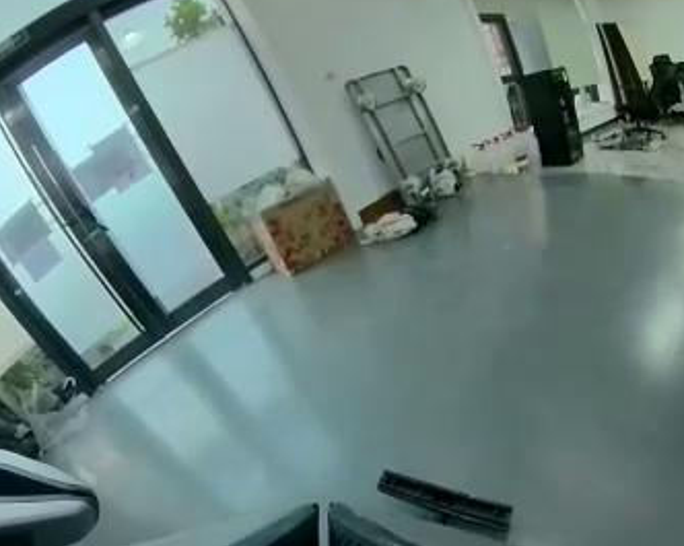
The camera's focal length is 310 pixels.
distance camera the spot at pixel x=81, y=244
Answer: 1.93 m
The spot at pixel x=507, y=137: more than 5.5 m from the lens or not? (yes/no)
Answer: no
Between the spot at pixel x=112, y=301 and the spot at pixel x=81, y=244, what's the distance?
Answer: 0.50 m
